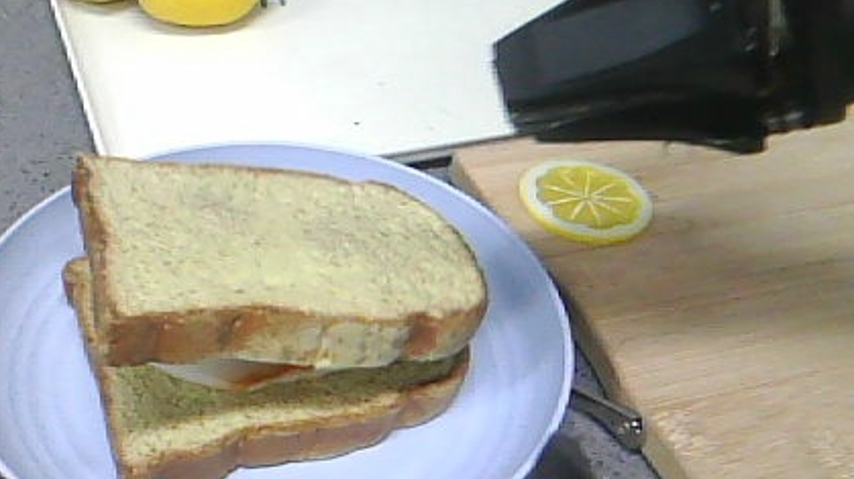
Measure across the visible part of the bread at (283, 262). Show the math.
True span ≈ 13.9 cm
Opposite edges: (91, 259), (478, 267)
Span in the image = √((478 - 91)² + (267 - 259)²) = 387 px
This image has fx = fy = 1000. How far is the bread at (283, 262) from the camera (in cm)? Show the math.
Depth = focal length × true span / span in the image = 1000 × 13.9 / 387 = 35.9 cm
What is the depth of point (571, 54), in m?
0.293
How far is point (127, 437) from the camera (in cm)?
33.0
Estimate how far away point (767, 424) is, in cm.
36.9
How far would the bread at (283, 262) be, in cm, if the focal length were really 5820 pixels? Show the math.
Depth = focal length × true span / span in the image = 5820 × 13.9 / 387 = 209.0 cm
